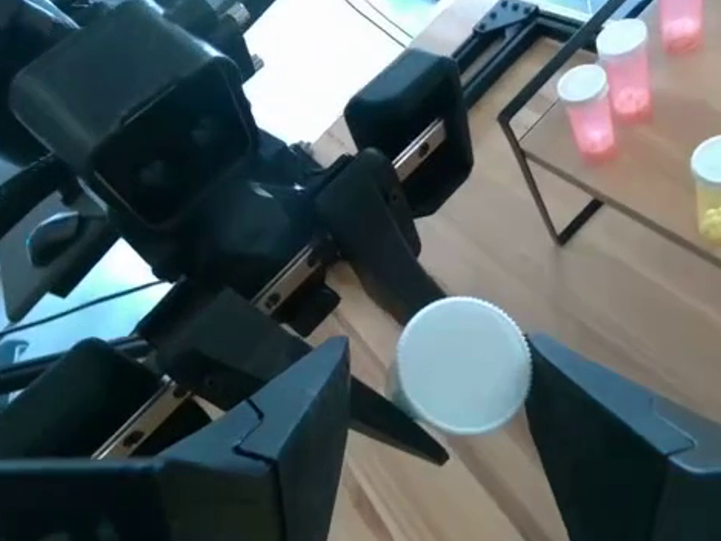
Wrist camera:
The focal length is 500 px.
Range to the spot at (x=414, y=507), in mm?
~426 mm
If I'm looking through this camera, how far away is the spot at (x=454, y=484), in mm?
~417 mm
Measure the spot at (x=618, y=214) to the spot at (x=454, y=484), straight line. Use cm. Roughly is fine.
~28 cm
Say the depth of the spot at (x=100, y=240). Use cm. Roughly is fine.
~85 cm
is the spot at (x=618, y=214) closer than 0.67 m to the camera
Yes
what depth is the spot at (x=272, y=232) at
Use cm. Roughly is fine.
~16 cm
